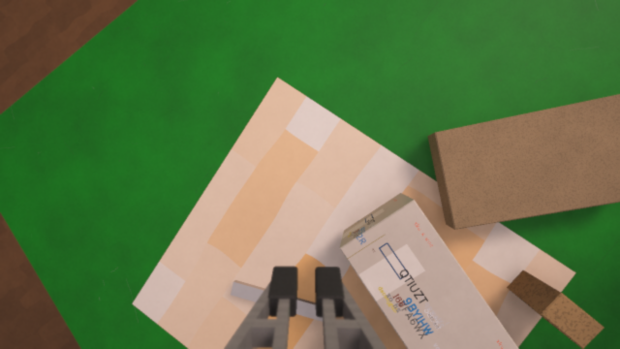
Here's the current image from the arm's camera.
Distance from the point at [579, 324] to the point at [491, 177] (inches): 4.3
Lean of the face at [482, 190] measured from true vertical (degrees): 90
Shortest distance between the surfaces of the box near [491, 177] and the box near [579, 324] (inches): 1.9
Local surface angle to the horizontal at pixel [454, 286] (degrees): 0
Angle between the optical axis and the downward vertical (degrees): 8
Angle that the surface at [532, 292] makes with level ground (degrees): 90
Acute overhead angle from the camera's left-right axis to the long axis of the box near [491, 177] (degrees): 11
